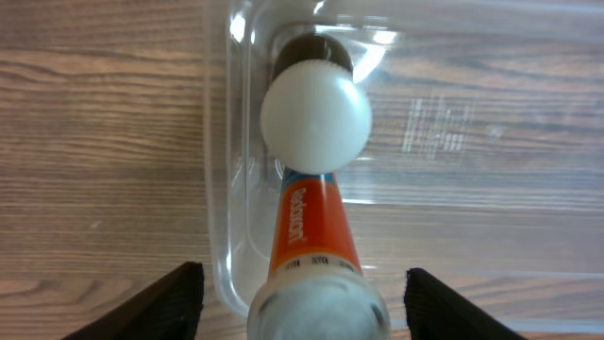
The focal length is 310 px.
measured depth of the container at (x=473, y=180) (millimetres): 213
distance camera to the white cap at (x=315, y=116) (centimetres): 7.6
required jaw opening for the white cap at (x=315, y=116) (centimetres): 2.9
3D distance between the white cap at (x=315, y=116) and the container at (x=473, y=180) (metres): 0.181
